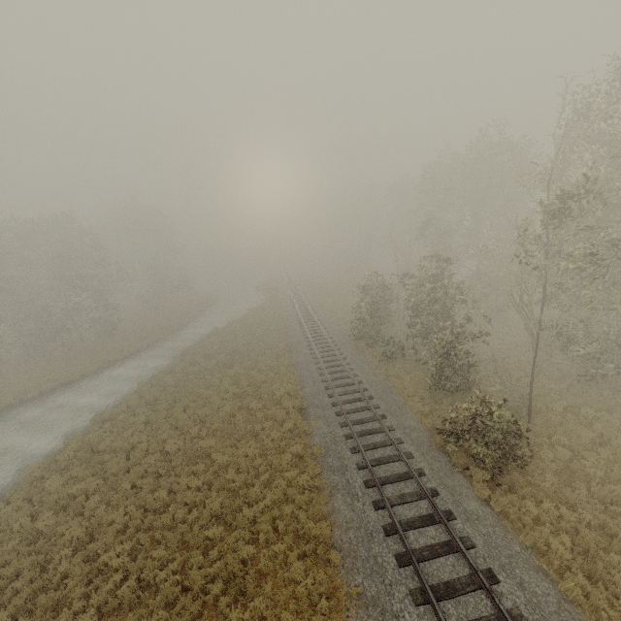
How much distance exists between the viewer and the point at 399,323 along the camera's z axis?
30.8 metres

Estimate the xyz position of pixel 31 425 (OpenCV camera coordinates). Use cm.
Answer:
(-1908, 786, 2123)

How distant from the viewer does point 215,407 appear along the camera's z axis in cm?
1992

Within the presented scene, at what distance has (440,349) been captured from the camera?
1598 centimetres

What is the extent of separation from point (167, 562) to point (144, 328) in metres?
34.6

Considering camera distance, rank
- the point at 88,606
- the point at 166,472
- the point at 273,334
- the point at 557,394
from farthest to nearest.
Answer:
the point at 273,334
the point at 557,394
the point at 166,472
the point at 88,606

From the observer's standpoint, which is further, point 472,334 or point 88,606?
point 472,334

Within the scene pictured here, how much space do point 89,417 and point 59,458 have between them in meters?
5.74

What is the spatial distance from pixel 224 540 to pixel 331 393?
31.2ft

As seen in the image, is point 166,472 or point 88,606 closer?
point 88,606

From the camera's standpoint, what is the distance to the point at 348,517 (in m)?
11.1

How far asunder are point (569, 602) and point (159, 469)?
15.4m

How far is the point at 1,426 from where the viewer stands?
2141 centimetres

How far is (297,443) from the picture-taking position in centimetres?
1547

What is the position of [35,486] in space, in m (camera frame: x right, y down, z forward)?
(-13.36, 8.55, 15.08)

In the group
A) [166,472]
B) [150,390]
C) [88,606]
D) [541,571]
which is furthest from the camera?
[150,390]

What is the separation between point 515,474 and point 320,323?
75.1 feet

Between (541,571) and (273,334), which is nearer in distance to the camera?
(541,571)

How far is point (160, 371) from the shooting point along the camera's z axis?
26359mm

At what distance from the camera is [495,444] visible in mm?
13102

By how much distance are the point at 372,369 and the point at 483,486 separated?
1096cm

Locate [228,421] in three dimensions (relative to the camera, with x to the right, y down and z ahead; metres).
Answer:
(-4.86, 6.59, 18.42)

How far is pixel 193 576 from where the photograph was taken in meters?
9.66
